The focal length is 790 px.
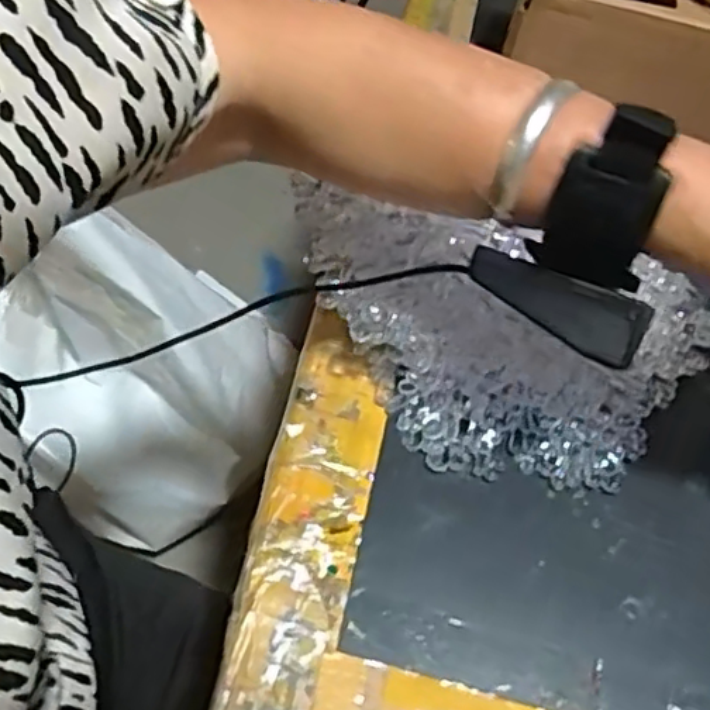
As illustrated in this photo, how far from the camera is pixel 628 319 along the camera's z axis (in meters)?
0.299

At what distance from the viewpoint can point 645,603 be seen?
0.369m

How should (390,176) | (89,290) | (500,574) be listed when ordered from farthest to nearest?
(89,290) → (500,574) → (390,176)

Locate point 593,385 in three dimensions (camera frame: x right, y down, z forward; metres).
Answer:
(0.112, 0.012, 0.386)

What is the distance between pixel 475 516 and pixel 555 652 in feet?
0.211

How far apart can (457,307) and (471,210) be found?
0.270 ft

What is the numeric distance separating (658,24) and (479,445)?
235 mm

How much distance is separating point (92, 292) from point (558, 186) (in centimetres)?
66.1

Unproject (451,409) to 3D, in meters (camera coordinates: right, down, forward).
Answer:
(0.046, 0.025, 0.394)

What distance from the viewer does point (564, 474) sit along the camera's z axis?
0.391m

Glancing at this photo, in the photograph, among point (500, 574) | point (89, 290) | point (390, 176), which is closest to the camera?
point (390, 176)

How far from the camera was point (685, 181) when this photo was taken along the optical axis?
0.272 metres

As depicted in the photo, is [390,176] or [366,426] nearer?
[390,176]

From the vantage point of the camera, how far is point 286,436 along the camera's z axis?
39.6cm

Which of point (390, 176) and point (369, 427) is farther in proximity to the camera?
point (369, 427)

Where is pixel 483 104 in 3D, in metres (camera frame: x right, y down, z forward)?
(0.046, -0.092, 0.284)

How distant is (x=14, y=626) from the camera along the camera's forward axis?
0.243 m

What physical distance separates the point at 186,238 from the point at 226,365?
0.478 metres

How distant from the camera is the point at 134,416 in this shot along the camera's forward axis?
3.223 feet

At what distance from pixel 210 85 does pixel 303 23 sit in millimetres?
49

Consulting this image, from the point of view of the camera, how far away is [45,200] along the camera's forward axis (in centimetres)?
23.3

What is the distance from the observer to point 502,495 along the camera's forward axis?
15.23 inches
